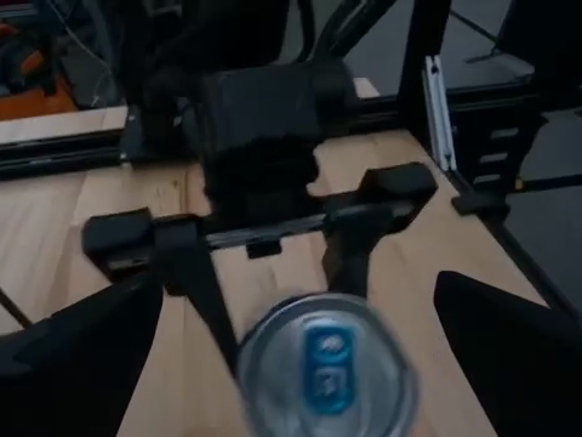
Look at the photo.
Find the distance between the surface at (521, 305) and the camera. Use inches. About 3.3 inches
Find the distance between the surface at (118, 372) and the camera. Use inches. About 3.1 inches
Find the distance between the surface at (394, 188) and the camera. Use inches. About 8.1 inches
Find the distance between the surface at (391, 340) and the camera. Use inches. About 4.9 inches
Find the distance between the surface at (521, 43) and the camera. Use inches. About 111.5 inches
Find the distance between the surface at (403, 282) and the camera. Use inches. About 15.6 inches
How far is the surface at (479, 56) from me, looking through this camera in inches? About 116.3 inches
